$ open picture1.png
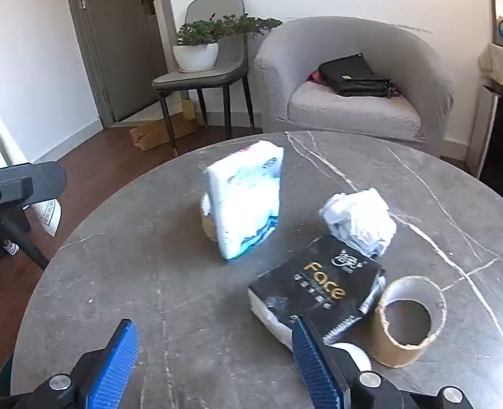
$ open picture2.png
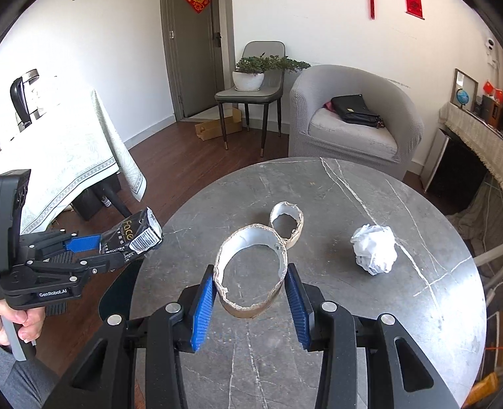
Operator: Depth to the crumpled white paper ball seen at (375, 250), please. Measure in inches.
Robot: 6.5 in
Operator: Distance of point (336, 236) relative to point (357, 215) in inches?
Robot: 2.2 in
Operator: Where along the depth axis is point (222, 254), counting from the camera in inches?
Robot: 4.6 in
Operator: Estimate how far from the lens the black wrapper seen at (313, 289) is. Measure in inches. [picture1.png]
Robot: 6.6 in
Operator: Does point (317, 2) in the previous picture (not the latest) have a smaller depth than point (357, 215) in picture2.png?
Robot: no
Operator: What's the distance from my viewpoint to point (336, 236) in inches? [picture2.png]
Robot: 8.8 in
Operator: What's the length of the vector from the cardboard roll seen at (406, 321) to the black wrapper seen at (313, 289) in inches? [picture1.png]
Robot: 2.6 in
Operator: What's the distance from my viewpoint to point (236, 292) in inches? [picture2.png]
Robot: 7.1 in
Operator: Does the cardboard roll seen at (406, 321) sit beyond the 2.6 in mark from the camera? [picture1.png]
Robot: yes
